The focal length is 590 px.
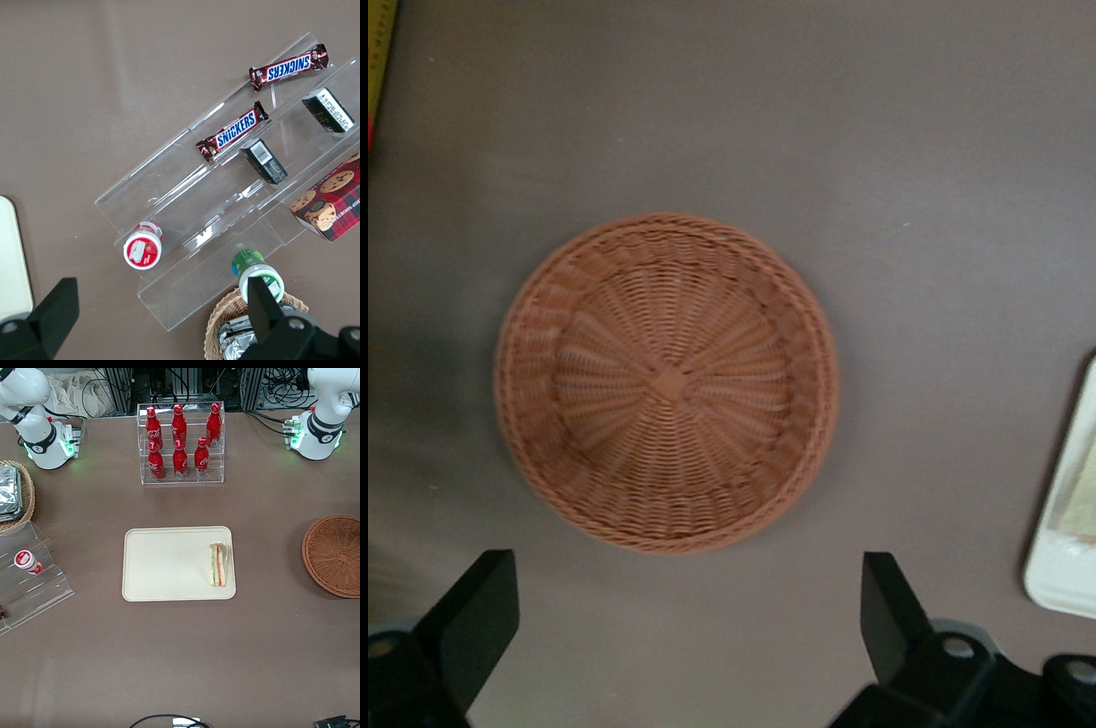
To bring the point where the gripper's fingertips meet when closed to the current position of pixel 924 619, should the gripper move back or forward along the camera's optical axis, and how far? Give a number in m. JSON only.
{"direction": "back", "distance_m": 0.047}

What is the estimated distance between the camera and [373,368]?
566 mm

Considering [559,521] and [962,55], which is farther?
[559,521]

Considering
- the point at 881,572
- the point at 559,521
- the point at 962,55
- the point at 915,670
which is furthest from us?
the point at 559,521

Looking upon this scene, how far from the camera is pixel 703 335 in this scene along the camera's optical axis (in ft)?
1.759

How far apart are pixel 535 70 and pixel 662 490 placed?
396 mm

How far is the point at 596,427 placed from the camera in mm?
551

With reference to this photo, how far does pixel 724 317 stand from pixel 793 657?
1.143 feet

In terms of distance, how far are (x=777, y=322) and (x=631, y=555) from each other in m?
0.272

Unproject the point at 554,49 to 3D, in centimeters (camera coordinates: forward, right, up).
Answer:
(52.3, -15.6, 27.8)

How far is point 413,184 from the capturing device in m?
0.542

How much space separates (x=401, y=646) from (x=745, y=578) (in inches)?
19.78

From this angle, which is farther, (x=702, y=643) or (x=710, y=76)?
(x=702, y=643)

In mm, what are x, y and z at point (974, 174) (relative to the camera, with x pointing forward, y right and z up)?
(521, 215, 168)

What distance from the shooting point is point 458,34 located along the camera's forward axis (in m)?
0.525

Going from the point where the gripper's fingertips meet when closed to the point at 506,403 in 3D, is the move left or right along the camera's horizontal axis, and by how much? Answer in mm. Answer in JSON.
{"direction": "left", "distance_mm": 184}

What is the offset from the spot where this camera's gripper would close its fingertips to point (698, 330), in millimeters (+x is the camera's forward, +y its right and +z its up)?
(373, -19, 84)

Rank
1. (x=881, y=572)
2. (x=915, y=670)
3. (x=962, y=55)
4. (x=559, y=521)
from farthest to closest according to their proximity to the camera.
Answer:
(x=559, y=521) → (x=962, y=55) → (x=881, y=572) → (x=915, y=670)

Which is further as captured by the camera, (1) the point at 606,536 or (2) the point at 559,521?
(2) the point at 559,521

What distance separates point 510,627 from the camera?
5.64 inches

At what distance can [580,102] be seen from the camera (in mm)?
527

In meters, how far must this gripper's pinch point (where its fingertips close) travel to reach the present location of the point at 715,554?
0.433

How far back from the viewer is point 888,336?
1.777 feet

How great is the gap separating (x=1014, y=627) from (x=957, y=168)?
44.3cm

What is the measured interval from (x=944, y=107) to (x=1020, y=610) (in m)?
0.482

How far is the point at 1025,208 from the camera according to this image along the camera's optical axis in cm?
52.2

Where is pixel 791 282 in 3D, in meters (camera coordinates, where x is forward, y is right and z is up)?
(0.483, 0.049, 0.066)
